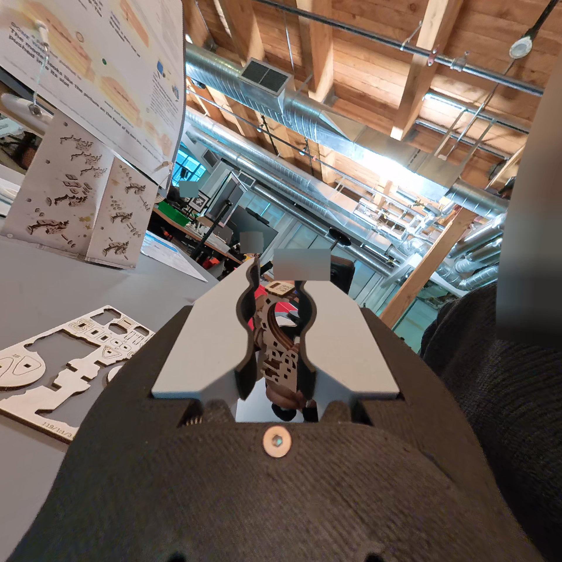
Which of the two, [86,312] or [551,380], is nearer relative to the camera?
[551,380]

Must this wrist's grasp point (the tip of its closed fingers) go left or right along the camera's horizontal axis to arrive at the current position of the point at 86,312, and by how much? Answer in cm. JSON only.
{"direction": "left", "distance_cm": 20.8}

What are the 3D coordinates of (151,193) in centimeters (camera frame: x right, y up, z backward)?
(-23.6, 15.9, -43.0)

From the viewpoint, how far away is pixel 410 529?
3.9 centimetres

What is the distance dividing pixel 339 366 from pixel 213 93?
6.149 meters

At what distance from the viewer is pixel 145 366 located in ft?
0.230

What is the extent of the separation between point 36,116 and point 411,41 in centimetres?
316.7

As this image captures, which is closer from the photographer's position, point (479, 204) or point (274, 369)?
point (274, 369)

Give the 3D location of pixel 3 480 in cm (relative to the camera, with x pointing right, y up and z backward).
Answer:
(-13.0, -9.3, -11.0)

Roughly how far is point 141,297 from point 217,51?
5.310m

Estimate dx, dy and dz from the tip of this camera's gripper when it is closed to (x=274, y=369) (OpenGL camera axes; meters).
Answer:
(-0.005, -0.083, -0.028)

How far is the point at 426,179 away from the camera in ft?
8.042

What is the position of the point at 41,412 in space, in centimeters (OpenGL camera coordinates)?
(-14.6, -8.0, -14.4)

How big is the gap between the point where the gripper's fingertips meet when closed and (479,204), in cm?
308.0

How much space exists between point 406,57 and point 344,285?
3.318m

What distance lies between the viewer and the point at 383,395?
0.208ft

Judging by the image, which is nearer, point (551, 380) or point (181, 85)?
point (551, 380)

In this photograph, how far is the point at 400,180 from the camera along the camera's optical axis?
2726 millimetres

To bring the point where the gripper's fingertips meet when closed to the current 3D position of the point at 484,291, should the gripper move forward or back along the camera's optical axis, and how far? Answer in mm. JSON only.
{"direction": "forward", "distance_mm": 155}

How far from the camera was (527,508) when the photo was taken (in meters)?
0.161

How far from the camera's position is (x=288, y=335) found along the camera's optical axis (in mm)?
244

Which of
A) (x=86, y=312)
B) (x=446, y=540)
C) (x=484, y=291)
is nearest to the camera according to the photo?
(x=446, y=540)

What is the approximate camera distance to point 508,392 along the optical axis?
0.204 meters

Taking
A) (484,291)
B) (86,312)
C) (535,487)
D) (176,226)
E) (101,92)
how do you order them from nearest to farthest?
(535,487)
(86,312)
(484,291)
(101,92)
(176,226)

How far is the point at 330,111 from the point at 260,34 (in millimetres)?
1669

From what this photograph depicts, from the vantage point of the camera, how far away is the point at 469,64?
1.667 metres

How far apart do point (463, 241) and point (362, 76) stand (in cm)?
231.8
